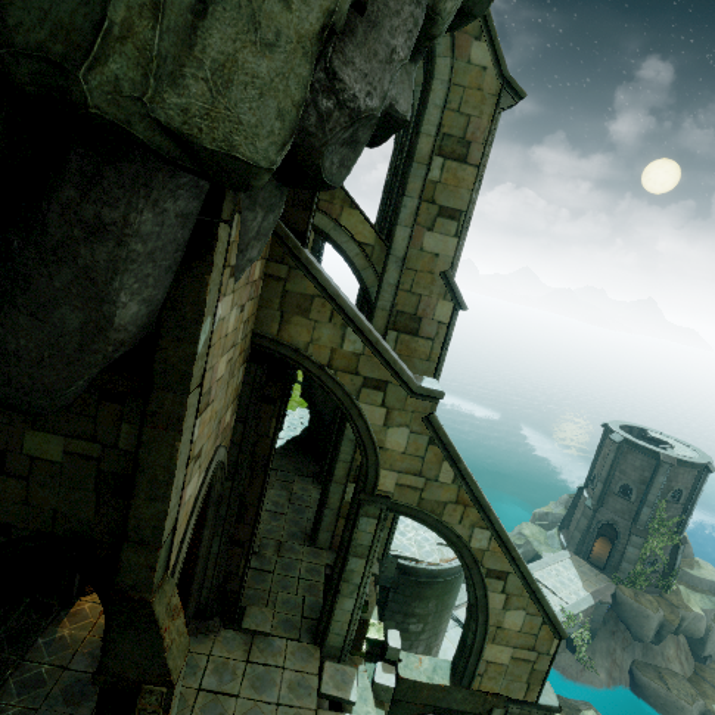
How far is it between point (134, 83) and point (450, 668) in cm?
1520

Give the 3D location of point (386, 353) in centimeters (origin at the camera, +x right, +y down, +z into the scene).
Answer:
(66, -11, 1052)

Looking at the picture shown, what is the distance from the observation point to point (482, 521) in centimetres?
1179

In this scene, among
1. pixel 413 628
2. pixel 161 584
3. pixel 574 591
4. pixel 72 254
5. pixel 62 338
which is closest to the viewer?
pixel 72 254

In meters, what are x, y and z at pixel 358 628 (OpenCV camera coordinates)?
(0.04, 7.70, 13.73)

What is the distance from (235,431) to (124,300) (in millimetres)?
5975

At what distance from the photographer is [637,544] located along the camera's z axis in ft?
109

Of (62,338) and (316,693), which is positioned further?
(316,693)

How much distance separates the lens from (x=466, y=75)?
43.1 ft

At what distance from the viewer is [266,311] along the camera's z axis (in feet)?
34.2

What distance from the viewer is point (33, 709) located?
9.67m

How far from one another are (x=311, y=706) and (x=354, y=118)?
12.2m

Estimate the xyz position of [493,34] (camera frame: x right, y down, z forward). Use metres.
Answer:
(3.78, -9.01, 12.80)

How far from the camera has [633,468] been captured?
33.6 metres

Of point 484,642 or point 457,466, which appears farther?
point 484,642

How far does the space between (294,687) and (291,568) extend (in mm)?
4077

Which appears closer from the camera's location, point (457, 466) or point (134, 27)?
point (134, 27)

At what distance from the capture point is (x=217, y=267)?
254 inches

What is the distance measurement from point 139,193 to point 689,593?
148 ft

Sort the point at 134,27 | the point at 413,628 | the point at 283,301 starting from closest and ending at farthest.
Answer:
the point at 134,27 → the point at 283,301 → the point at 413,628

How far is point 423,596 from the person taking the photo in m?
17.6

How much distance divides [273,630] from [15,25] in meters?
13.3

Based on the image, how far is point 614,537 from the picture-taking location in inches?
1358
